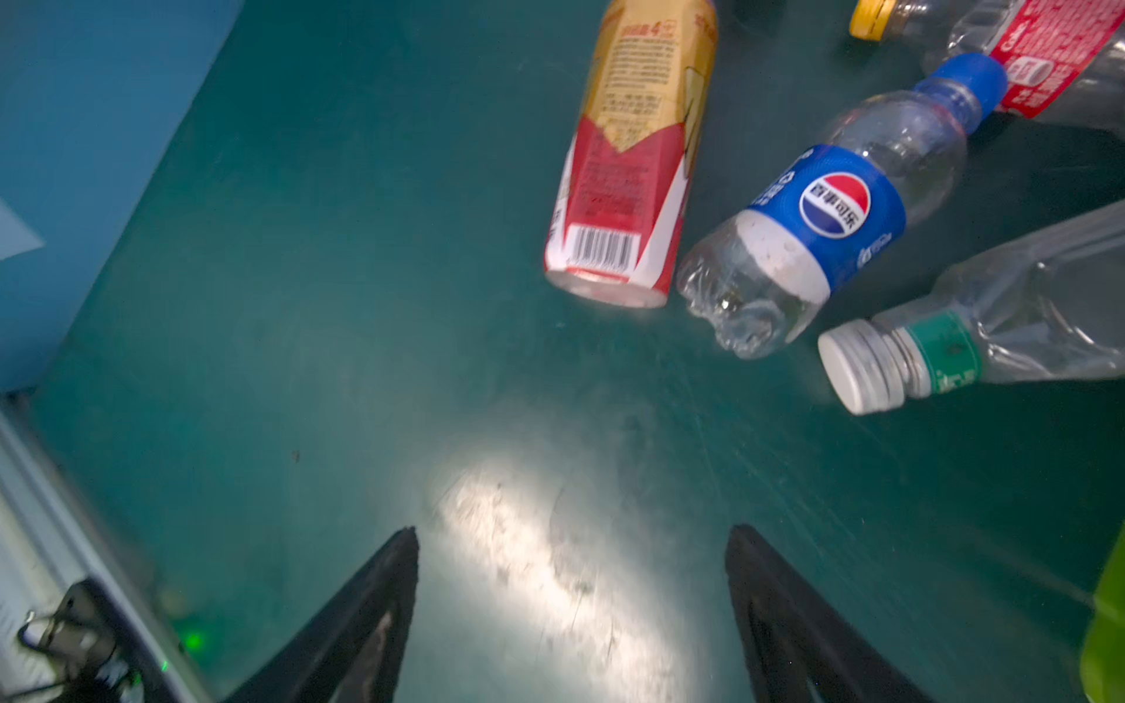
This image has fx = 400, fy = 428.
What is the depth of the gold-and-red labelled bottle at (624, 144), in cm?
19.5
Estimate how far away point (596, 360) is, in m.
0.246
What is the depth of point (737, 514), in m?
0.220
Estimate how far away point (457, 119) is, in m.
0.284
